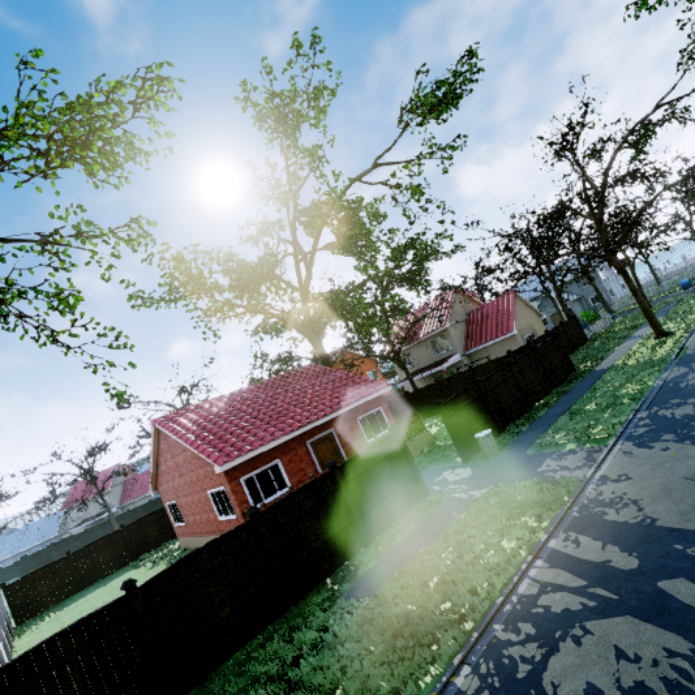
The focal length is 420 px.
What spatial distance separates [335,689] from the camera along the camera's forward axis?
6744 millimetres

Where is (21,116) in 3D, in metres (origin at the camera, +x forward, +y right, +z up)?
(14.45, -11.14, 7.79)

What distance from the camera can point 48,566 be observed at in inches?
960

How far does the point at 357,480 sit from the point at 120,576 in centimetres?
2010

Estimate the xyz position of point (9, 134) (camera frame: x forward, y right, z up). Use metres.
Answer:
(13.91, -11.15, 6.92)

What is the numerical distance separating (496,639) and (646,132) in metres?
27.1

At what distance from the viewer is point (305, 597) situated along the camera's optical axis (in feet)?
33.6

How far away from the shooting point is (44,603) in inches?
931

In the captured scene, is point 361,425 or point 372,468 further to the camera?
point 361,425

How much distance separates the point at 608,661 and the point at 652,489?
15.6 ft

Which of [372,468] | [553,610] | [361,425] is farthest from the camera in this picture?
[361,425]

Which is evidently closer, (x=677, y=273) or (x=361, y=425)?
(x=361, y=425)

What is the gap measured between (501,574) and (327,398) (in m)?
14.2

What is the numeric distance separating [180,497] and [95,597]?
277 inches

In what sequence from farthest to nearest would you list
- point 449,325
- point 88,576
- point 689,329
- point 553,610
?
point 449,325
point 88,576
point 689,329
point 553,610

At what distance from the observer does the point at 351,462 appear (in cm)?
1253

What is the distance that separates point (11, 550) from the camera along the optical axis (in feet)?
209

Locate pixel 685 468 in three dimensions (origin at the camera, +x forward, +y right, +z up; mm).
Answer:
(8846, 7129, -2614)

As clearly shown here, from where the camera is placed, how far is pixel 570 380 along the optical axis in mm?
22645

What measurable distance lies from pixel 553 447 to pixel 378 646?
29.8 feet

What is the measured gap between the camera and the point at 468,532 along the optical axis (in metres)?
9.95

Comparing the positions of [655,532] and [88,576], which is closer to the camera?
[655,532]

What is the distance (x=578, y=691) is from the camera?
4.83 meters
